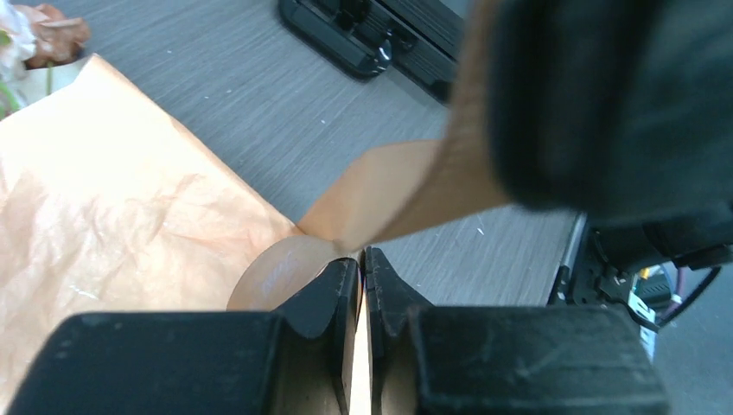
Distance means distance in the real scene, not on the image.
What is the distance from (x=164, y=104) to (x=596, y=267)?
463 millimetres

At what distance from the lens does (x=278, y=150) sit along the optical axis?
338mm

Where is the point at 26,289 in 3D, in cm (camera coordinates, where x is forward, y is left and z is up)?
(17.6, 16.2, -3.8)

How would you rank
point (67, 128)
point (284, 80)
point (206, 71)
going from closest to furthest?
point (67, 128)
point (206, 71)
point (284, 80)

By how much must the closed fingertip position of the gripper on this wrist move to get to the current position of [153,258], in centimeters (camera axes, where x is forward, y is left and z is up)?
(6.5, 12.0, -1.1)

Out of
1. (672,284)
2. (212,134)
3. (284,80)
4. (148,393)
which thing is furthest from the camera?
(672,284)

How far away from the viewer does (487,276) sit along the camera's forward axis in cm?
36.3

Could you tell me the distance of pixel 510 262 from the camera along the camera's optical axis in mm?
382

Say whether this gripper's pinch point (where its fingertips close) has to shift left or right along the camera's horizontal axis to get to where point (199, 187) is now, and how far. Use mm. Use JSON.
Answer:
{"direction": "left", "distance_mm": 104}

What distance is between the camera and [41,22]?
0.869ft

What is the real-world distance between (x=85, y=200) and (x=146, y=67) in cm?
17.7

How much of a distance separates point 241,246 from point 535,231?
1.043 ft

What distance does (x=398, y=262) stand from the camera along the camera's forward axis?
0.334 metres

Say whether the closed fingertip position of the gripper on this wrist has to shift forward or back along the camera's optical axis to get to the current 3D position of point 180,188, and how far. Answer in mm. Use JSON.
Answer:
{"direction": "forward", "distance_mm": 82}

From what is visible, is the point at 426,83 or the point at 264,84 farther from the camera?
the point at 426,83

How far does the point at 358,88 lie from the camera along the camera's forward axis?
1.326 feet

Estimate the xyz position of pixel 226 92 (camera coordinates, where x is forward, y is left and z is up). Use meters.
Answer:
(0.343, 0.129, 0.107)

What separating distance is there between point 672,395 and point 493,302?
22.6 centimetres

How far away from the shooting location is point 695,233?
1.069 feet

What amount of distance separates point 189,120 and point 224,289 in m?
0.166

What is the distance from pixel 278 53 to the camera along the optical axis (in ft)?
1.265

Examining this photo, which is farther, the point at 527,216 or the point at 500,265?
the point at 527,216

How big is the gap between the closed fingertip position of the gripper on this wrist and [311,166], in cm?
20.7

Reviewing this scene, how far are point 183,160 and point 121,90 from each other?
5.2 centimetres

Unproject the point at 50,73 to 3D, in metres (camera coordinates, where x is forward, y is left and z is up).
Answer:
(0.277, 0.237, 0.101)

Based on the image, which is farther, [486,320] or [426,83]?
[426,83]

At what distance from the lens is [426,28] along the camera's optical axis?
385 millimetres
